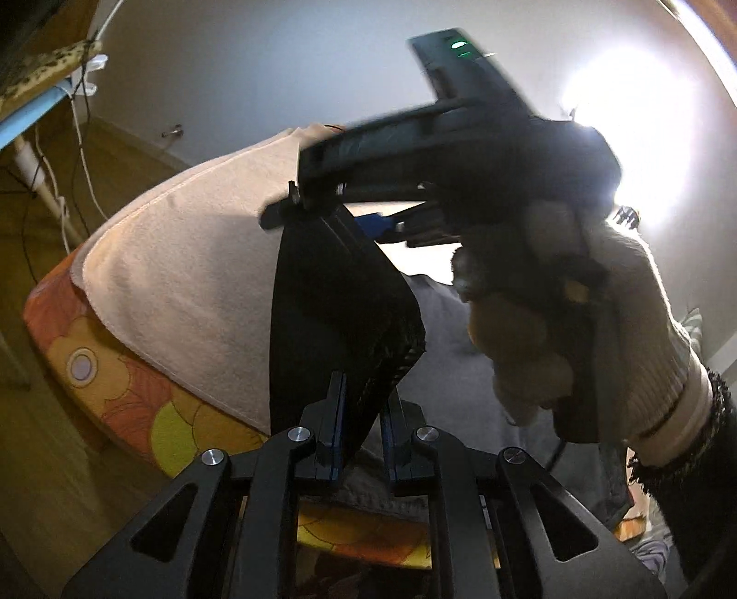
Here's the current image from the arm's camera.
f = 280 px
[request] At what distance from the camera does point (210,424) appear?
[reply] 5 inches
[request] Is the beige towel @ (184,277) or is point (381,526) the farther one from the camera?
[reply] the beige towel @ (184,277)
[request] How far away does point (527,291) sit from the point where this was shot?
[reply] 3 inches
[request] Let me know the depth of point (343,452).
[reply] 3 inches
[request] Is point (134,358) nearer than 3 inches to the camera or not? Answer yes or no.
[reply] no
